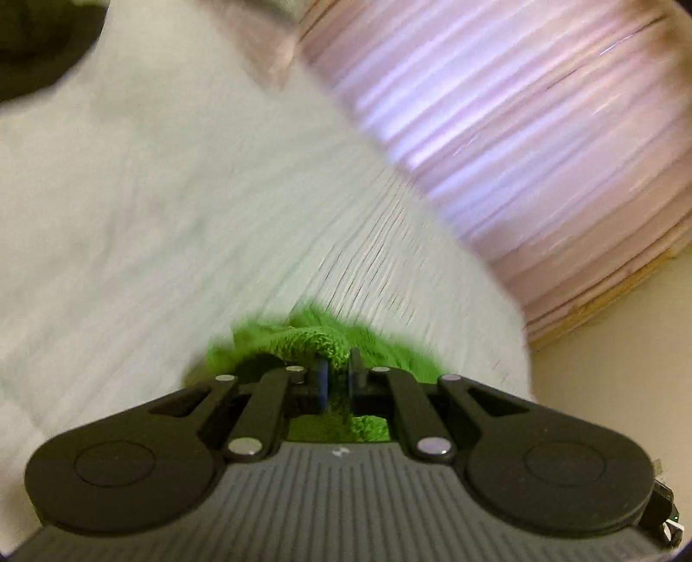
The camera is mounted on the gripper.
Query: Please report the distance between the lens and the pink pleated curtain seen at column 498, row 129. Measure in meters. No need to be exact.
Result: 1.35 m
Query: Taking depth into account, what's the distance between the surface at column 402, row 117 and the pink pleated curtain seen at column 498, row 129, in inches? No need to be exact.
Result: 19 in
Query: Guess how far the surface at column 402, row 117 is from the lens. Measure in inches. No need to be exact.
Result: 58 in
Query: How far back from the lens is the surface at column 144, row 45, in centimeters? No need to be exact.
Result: 36 cm
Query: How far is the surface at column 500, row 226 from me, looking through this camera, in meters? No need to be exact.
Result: 1.59 m
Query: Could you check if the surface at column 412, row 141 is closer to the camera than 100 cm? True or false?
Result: false
